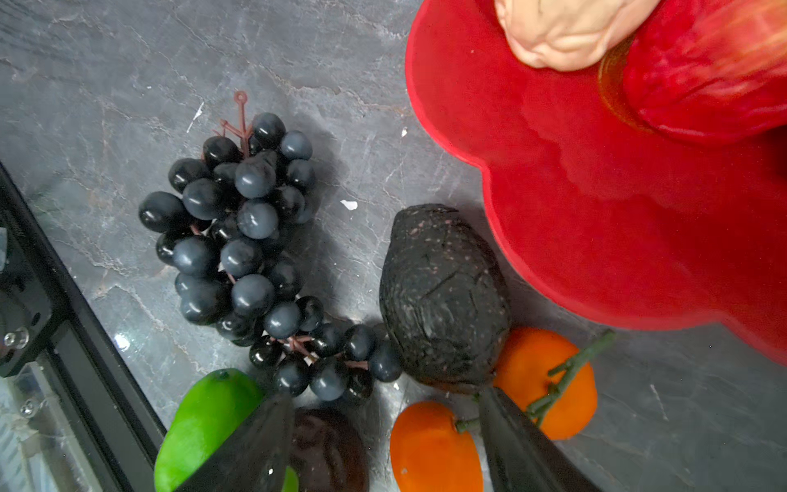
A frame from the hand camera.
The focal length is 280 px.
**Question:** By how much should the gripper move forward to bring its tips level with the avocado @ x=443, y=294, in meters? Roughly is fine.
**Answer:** approximately 0.02m

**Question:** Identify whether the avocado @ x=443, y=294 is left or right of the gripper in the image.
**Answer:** right

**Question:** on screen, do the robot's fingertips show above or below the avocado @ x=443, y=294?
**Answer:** below

